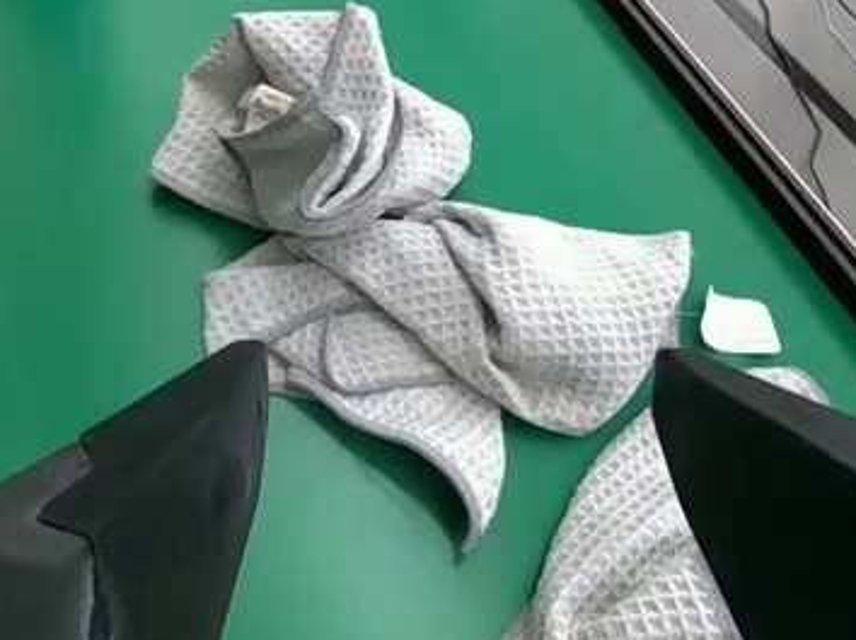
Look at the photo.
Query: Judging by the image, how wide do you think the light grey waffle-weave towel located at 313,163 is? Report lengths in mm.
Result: 154mm
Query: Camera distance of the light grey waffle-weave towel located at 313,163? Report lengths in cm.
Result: 36.7cm
